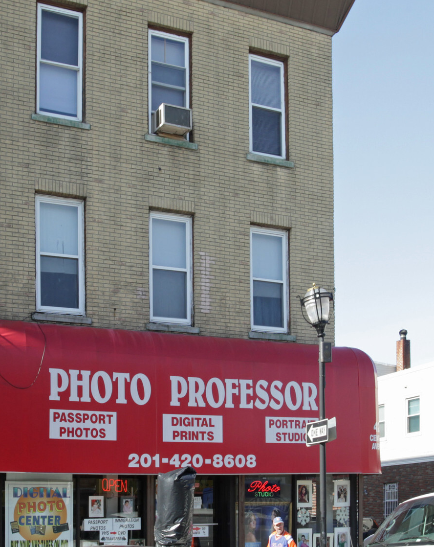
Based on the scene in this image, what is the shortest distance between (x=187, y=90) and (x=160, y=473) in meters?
7.21

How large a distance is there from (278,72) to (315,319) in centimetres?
664

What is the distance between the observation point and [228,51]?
736 inches

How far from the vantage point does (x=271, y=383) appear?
56.4 feet

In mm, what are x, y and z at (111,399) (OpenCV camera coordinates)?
(-1651, 1970, 15557)

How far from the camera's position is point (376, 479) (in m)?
39.4

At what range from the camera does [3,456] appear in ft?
47.9

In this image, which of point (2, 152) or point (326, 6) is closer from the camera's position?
point (2, 152)

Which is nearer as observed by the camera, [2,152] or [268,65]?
[2,152]

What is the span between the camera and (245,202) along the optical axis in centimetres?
1838

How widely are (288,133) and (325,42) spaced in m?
2.17

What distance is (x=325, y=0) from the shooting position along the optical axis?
775 inches

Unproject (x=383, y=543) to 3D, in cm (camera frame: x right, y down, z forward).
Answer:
(192, 312, 1166)

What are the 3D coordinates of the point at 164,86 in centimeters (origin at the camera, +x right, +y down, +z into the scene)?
(-95, -337, 1800)

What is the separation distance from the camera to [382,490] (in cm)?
3883

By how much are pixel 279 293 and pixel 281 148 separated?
2817 millimetres

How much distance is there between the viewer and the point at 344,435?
17791mm

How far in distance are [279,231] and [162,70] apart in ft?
12.1

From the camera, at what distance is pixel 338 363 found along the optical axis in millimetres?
18004

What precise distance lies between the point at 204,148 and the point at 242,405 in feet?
15.4

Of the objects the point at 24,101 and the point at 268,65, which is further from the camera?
the point at 268,65
